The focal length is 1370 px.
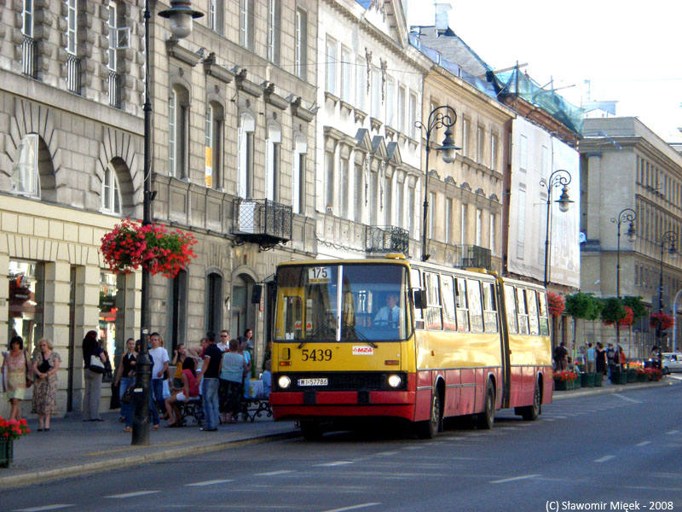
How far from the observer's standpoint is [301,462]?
18312mm

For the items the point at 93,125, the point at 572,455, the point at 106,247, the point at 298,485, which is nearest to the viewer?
the point at 298,485

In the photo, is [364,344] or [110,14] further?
[110,14]

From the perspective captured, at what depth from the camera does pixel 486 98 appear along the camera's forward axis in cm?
6234

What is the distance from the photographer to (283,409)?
21875mm

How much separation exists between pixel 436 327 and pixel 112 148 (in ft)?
32.1

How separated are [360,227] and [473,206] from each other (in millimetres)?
16128

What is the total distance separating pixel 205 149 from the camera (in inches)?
1356

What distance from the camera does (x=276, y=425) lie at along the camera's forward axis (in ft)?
86.6

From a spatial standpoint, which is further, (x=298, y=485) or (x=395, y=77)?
(x=395, y=77)

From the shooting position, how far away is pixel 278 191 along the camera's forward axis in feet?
130

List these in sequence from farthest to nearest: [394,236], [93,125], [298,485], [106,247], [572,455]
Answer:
1. [394,236]
2. [93,125]
3. [106,247]
4. [572,455]
5. [298,485]

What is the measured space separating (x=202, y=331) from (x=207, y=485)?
1927cm

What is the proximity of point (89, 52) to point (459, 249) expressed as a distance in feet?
107

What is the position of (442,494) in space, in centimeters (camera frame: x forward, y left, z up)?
(1412, -105, -246)

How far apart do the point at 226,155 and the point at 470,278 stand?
1161 centimetres

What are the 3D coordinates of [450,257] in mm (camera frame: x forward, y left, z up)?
(58062, -4651, -54)

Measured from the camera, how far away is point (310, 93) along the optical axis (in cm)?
4209

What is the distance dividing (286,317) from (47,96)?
7634 millimetres

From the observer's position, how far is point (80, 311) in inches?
1124

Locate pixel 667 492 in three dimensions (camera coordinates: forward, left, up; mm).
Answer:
(14438, -3443, -2498)

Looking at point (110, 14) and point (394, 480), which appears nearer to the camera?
point (394, 480)

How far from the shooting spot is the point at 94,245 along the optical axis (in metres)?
28.8
